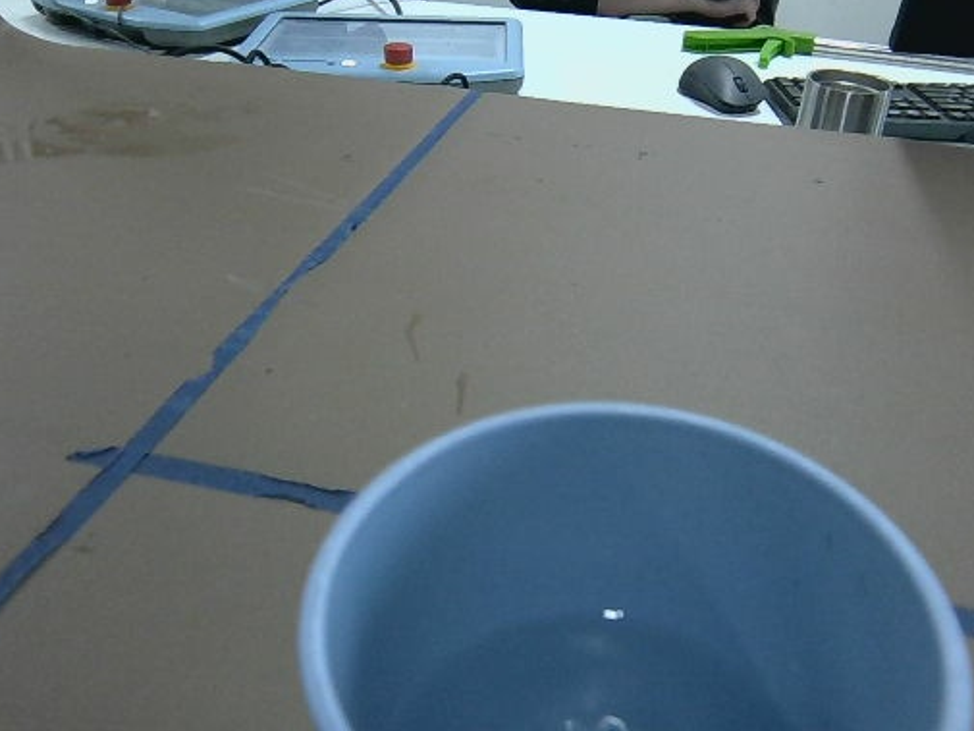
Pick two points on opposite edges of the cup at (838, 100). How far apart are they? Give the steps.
Real size ≈ 5.5 cm
Edge pixels: (803, 96), (887, 106)
Size in pixels = √((887 − 803)² + (106 − 96)²) = 85 px
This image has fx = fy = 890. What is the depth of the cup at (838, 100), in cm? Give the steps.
Depth = focal length × real size / size in pixels = 890 × 5.5 / 85 = 57.6 cm
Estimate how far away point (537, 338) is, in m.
0.355
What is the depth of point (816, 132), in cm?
56.9
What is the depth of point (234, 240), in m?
0.416
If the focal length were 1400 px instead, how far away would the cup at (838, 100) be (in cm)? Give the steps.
Depth = focal length × real size / size in pixels = 1400 × 5.5 / 85 = 90.6 cm
